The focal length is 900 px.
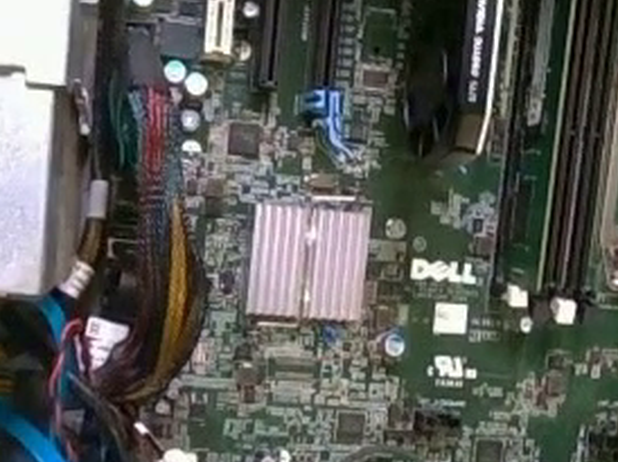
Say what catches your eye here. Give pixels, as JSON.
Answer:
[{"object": "blue wire", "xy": [43, 454]}]

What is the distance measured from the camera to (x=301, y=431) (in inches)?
13.38

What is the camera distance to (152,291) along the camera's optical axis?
256 millimetres

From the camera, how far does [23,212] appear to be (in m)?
0.180

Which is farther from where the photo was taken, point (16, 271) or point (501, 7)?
point (501, 7)

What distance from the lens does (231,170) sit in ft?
1.093

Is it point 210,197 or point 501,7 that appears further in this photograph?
point 210,197

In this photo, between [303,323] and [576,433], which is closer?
[303,323]

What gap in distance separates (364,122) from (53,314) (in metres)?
0.152

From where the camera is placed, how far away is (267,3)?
0.326m

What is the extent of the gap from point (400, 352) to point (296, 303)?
0.148 ft

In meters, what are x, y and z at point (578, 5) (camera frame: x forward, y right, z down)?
(0.350, 0.096, -0.080)

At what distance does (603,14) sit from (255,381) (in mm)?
187

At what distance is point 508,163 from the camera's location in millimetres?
352

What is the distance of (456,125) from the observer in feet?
0.911

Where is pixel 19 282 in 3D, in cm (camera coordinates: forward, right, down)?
(17.9, -6.0, 1.0)

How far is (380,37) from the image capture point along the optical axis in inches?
13.59

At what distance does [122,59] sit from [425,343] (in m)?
0.160
